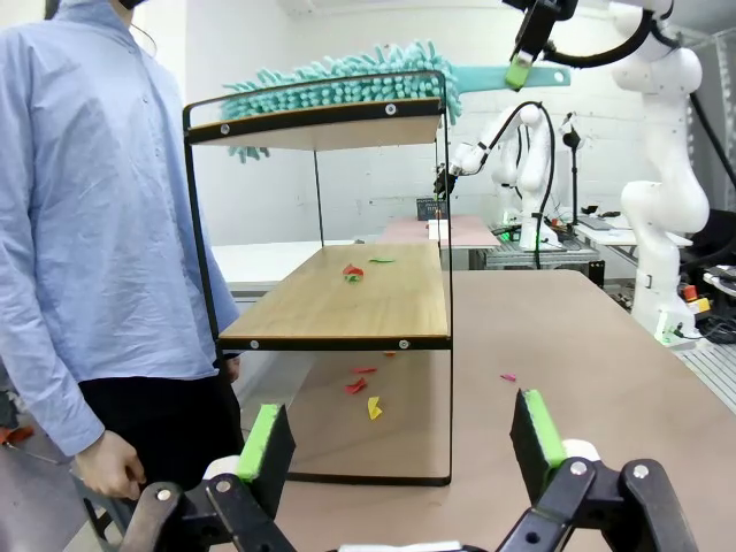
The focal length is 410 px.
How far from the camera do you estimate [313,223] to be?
11.777 feet

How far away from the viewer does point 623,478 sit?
8.4 centimetres

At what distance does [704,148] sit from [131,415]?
442.5cm

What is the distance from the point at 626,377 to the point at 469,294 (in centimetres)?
44.6

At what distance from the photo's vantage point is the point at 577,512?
3.09 inches

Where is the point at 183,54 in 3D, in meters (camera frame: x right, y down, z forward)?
(-0.845, -1.062, 1.466)

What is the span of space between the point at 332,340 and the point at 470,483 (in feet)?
0.64

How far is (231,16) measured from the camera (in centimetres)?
199.1

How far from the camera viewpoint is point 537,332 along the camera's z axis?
688 millimetres

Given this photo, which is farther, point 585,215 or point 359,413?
point 585,215

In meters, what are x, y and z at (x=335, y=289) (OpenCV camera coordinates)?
(-0.046, -0.009, 0.453)

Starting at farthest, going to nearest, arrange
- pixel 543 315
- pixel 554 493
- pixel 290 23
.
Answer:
pixel 290 23
pixel 543 315
pixel 554 493

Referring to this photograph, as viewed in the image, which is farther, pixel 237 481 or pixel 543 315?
pixel 543 315

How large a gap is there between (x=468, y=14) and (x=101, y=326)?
12.306 feet

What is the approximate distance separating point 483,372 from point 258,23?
2861 mm

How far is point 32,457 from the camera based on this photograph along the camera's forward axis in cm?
142.3

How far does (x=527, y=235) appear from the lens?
2.01 metres

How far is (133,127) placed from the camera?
42.5 cm

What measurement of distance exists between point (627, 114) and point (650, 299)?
3.20 metres

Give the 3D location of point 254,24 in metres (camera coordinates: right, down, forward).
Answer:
(-0.831, -1.859, 2.326)

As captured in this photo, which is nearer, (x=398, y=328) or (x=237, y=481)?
(x=237, y=481)

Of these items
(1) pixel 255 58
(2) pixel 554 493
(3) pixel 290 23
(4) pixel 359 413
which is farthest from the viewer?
(3) pixel 290 23

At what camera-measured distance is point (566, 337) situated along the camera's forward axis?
661 mm
